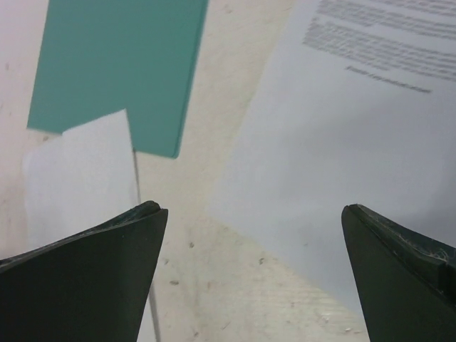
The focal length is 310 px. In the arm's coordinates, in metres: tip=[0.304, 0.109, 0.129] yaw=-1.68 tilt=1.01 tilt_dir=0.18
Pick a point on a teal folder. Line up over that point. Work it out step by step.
Teal folder: at (119, 48)
Where the gripper would land: (316, 202)
Gap right in the picture ≈ -0.234 m
Gap up in the picture ≈ 0.183 m
Picture right, in the arm's axes = (cos(yaw), sin(yaw)) = (cos(-1.68), sin(-1.68)) = (-0.109, -0.994)
Picture up, in the arm's axes = (-sin(yaw), cos(yaw)) = (0.994, -0.109)
Move = gap right * picture right + gap up * picture up = -0.234 * (-0.109, -0.994) + 0.183 * (0.994, -0.109) = (0.207, 0.213) m
Goal = tip + move = (0.304, 0.109) + (0.207, 0.213) = (0.511, 0.322) m
Length of the move = sqrt(0.207^2 + 0.213^2) = 0.297 m
Lined up already (within 0.02 m)? 0.297 >= 0.02, so no
